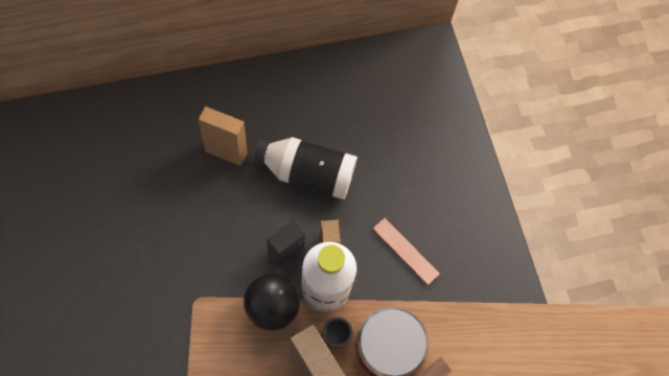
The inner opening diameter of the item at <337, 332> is 3.0 centimetres.
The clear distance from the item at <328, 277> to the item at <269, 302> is 0.7 centimetres.
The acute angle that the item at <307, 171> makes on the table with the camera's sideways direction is 17 deg.
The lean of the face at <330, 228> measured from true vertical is 90 deg.
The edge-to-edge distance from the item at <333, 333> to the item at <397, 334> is 0.6 centimetres.
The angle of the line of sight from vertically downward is 22 deg.
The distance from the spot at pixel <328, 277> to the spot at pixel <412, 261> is 16.5 centimetres.
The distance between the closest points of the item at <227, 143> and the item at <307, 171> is 1.6 centimetres.
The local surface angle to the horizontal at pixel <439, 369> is 0 deg.
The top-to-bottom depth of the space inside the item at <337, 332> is 1.6 centimetres.
